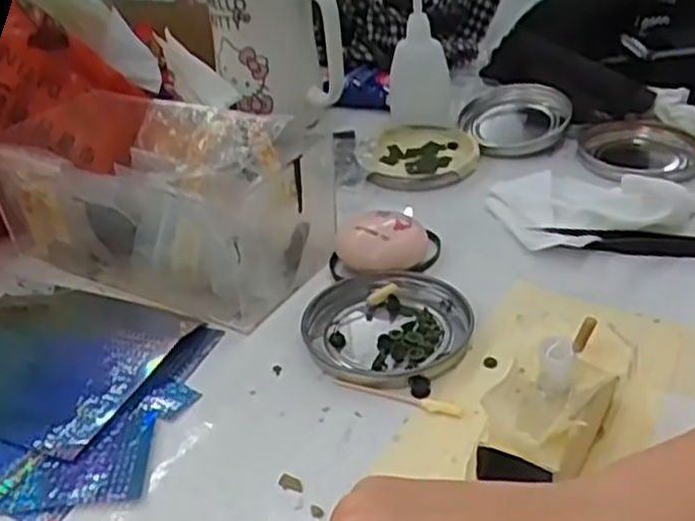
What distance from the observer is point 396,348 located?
35.7 centimetres

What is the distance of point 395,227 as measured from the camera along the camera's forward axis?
0.41m

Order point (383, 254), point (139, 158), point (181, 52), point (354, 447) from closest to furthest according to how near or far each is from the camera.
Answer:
point (354, 447), point (383, 254), point (139, 158), point (181, 52)

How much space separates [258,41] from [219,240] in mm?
226

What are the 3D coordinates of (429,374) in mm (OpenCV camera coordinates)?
(36, 50, 339)

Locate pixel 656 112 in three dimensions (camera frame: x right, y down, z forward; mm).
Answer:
(213, -102, 530)

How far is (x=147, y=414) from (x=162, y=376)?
0.02 meters

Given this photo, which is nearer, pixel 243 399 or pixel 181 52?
pixel 243 399

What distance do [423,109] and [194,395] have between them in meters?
0.30

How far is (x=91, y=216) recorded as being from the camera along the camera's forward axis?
40.4cm

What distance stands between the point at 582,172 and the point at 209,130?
0.23m

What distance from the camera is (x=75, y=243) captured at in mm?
421

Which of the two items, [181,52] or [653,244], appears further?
[181,52]

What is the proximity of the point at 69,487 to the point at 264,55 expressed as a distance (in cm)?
33.3

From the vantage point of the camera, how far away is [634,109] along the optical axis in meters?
0.53

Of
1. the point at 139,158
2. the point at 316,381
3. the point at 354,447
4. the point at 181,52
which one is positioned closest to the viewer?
the point at 354,447

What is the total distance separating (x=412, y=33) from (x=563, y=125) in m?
0.12

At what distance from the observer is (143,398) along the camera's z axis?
341mm

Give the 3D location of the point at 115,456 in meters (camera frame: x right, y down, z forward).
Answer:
(-0.094, 0.079, 0.315)

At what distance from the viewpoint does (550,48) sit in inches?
20.69

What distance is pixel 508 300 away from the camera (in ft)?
1.27

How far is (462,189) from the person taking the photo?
47.9 cm

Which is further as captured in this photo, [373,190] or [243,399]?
[373,190]
